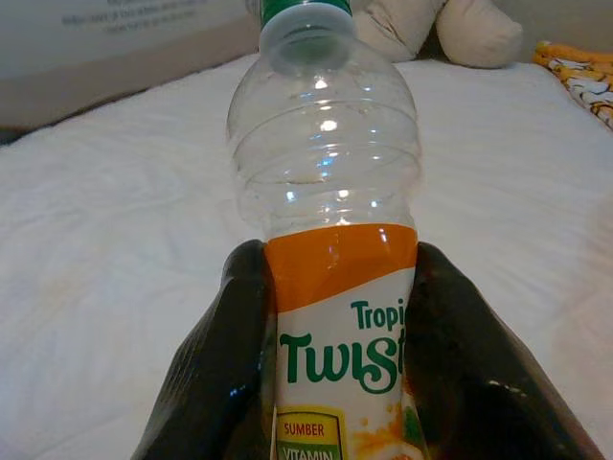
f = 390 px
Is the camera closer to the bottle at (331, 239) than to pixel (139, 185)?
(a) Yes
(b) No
(a) Yes
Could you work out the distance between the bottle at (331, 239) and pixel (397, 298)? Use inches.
0.7 in
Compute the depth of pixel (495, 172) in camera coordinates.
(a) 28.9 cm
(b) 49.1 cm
(b) 49.1 cm
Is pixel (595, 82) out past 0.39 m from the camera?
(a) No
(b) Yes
(b) Yes
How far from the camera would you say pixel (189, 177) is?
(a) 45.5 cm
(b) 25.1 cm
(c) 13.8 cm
(a) 45.5 cm
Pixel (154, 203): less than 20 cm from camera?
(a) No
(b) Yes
(a) No
